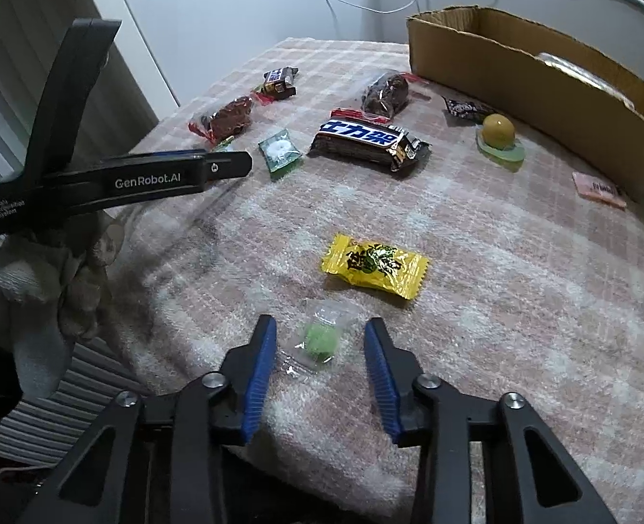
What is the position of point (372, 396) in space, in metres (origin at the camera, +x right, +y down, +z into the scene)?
(0.021, 0.056, 0.112)

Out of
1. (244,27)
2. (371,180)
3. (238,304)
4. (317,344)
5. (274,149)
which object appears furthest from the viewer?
(244,27)

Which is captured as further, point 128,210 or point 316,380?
point 128,210

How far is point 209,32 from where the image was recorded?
12.46 inches

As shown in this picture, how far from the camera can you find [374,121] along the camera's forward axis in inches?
7.95

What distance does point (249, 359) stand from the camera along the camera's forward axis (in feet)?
0.299

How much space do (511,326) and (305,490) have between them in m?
0.115

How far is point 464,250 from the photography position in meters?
0.138

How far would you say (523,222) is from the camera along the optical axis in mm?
139

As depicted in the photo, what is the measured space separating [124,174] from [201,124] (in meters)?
0.146

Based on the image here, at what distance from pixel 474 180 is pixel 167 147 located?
29.4 cm

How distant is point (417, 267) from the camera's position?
0.136m

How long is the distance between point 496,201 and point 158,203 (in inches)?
9.76

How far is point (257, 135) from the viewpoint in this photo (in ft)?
0.768

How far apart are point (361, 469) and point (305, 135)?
22.4 centimetres

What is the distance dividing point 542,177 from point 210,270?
22.5 cm

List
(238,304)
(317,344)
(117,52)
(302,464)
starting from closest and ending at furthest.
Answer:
(302,464) < (317,344) < (238,304) < (117,52)

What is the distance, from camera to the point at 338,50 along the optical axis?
32.4cm

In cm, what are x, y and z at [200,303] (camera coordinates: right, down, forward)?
(-6.7, 2.3, 15.3)

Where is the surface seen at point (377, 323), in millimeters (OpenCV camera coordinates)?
(22, 24, 113)

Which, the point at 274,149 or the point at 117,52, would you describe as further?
the point at 117,52

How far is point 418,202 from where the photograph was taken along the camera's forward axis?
0.526 ft
